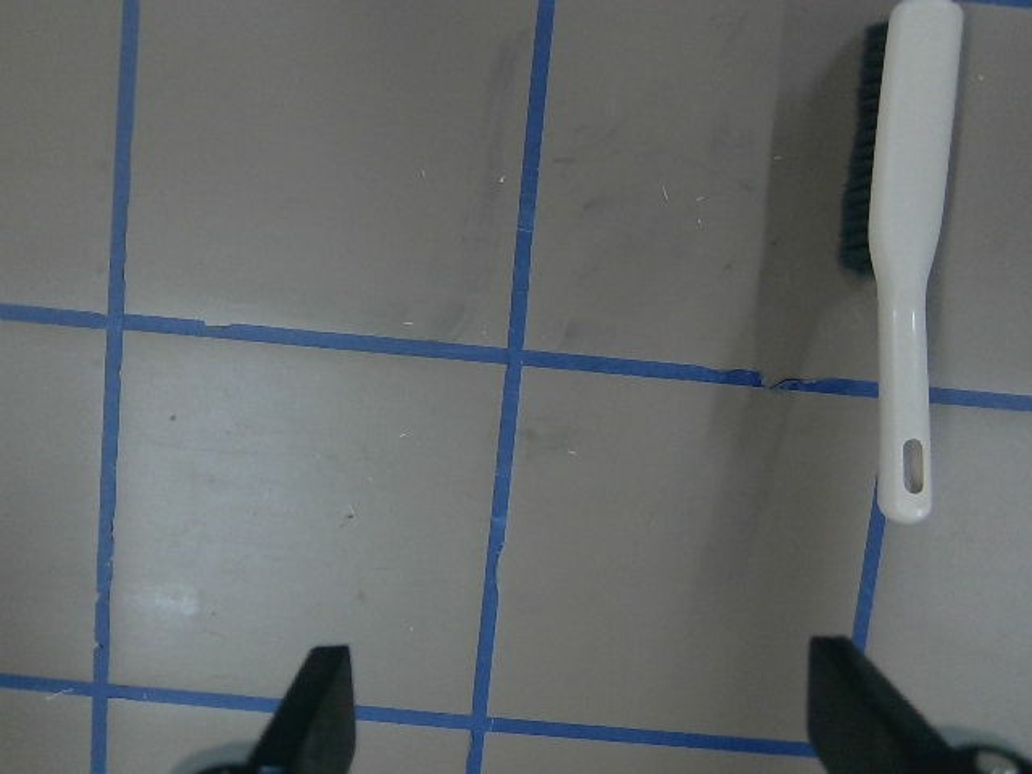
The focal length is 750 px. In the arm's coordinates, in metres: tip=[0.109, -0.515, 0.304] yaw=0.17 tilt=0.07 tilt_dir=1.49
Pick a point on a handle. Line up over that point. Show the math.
Handle: at (905, 468)
Spot straight below the gripper: (535, 463)
Offset right in the picture ≈ 0.185 m
Offset up in the picture ≈ 0.006 m
Picture right, in the arm's axes = (cos(yaw), sin(yaw)) = (cos(0.17), sin(0.17)) = (0.986, 0.169)
Picture up, in the arm's axes = (-sin(yaw), cos(yaw)) = (-0.169, 0.986)
Move = offset right * picture right + offset up * picture up = 0.185 * (0.986, 0.169) + 0.006 * (-0.169, 0.986) = (0.181, 0.037) m
Goal = tip + move = (0.109, -0.515) + (0.181, 0.037) = (0.290, -0.478) m
Length of the move = sqrt(0.181^2 + 0.037^2) = 0.185 m
Lined up before moving (within 0.02 m)? 0.185 >= 0.02, so no
